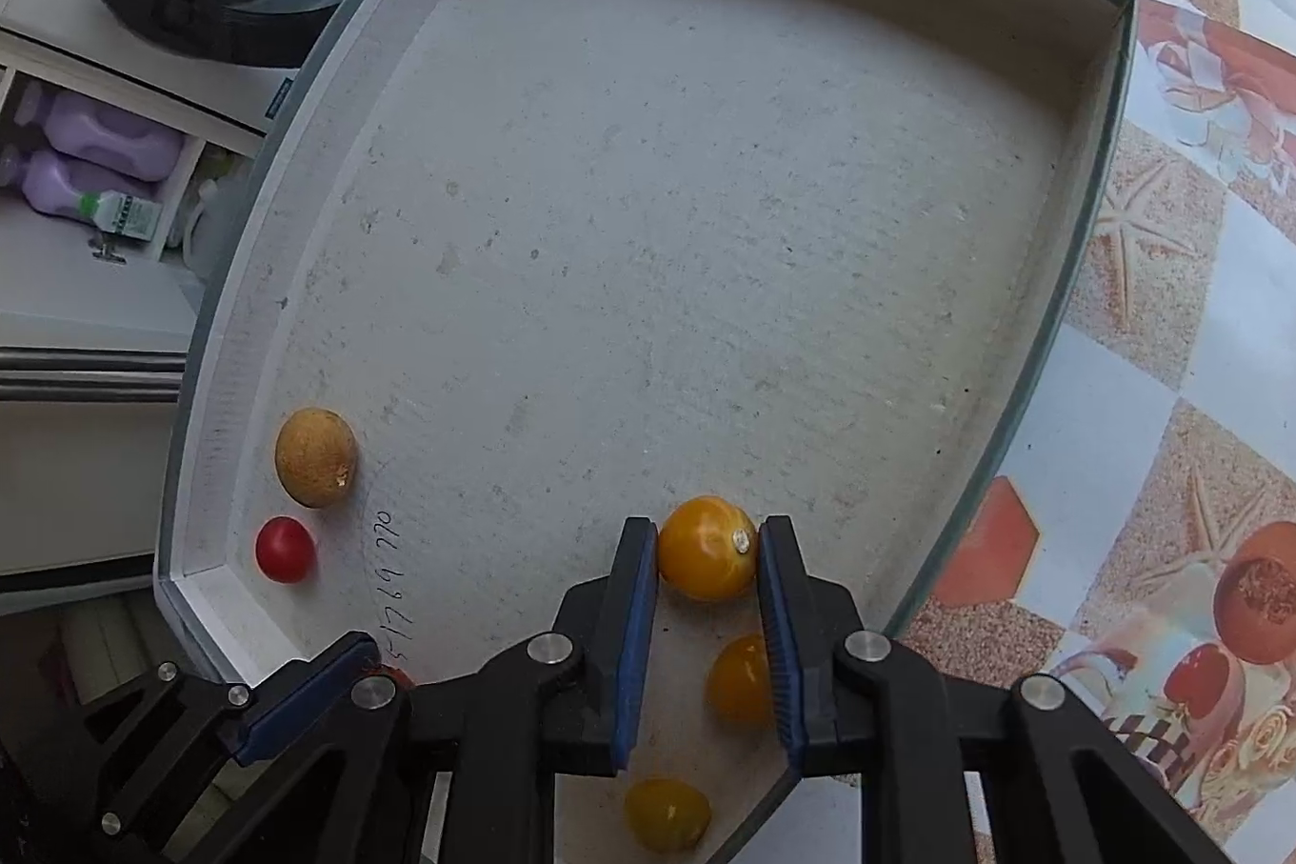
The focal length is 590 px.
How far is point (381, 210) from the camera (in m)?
0.156
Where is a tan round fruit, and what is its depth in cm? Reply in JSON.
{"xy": [313, 451], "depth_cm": 13.2}
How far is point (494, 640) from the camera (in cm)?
14.1
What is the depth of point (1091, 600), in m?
0.113
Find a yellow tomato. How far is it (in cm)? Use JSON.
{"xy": [709, 536], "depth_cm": 11.7}
